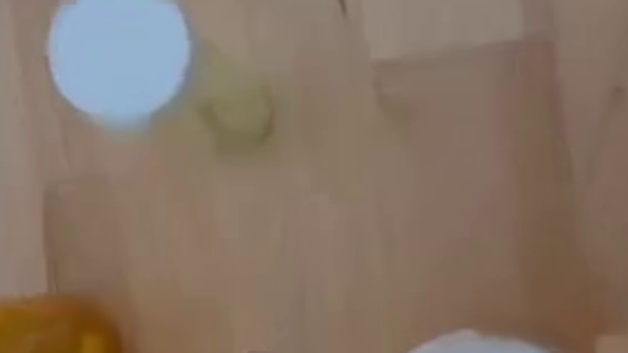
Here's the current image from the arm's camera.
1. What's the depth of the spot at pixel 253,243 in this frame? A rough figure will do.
20cm
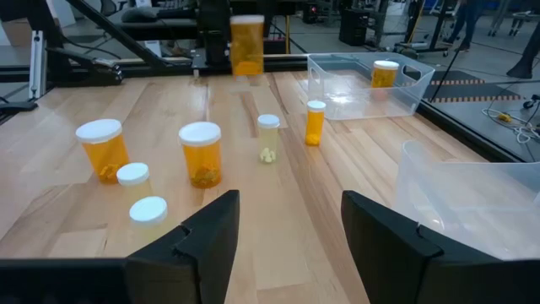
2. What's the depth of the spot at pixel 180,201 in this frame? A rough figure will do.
31cm
